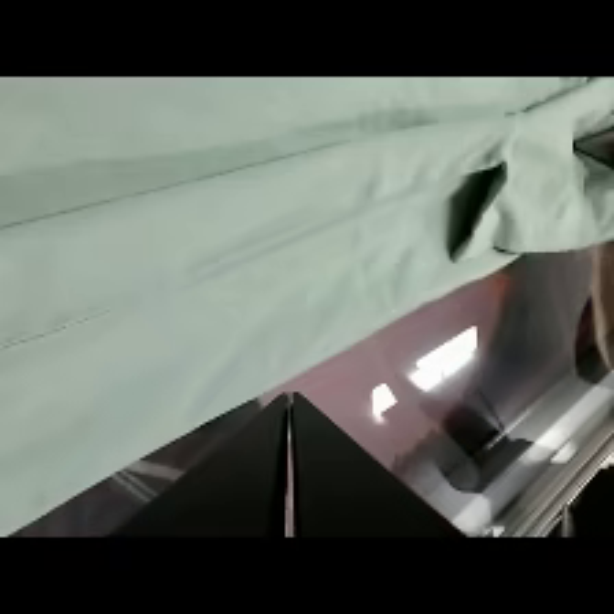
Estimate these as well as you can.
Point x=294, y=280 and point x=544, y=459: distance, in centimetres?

Measured in 3D, the distance from point x=294, y=280 to point x=544, y=459 is 45.9 cm.

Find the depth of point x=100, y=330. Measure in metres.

Seen from the camera, point x=100, y=330 lies at a depth of 0.300 m.

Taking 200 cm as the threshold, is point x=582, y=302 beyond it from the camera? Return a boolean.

false

